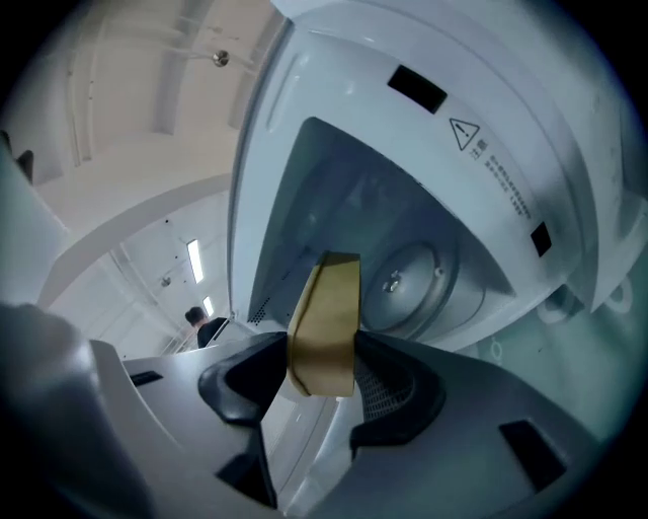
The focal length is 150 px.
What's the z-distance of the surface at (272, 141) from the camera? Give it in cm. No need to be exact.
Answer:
around 7 cm
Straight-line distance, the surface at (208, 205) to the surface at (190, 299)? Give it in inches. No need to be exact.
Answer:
around 121 in
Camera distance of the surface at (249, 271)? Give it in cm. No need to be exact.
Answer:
around 14 cm
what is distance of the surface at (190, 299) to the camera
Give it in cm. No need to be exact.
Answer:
around 388 cm
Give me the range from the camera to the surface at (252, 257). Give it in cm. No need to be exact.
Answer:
around 13 cm
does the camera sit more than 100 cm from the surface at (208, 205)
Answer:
yes
